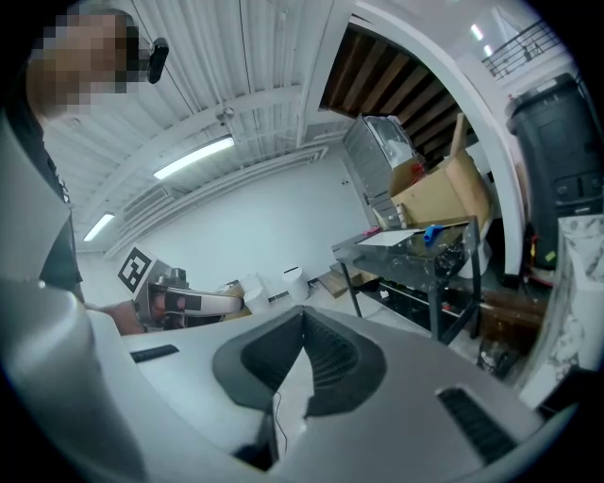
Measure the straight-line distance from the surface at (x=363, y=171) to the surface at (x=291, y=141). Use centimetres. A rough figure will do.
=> 179 cm
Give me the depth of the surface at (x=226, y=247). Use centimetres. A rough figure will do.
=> 260 cm
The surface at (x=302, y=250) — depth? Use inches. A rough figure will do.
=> 112 in
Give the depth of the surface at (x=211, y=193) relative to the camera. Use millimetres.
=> 2504 mm
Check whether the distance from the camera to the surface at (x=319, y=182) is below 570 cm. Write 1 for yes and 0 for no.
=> 1
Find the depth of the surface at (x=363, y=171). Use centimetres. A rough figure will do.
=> 147 cm
